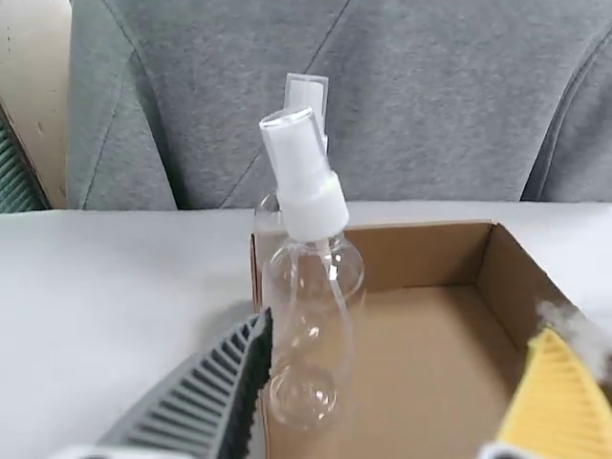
Which lies at the greater depth: the spot at pixel (401, 444) or the spot at pixel (468, 113)? the spot at pixel (468, 113)
the camera and the spot at pixel (32, 221) more than 50 centimeters apart? Return a boolean. false
What's the difference between how far the spot at pixel (555, 164) is and how far the spot at pixel (523, 314) is from the camera? Use centimetres. 14.9 centimeters
Ranking the spot at pixel (479, 193) and the spot at pixel (346, 384) by distance from the camera, which comes out farther? the spot at pixel (479, 193)
how far apart the spot at pixel (479, 193) and the spot at pixel (468, 113)
Use centimetres. 8.6 centimeters
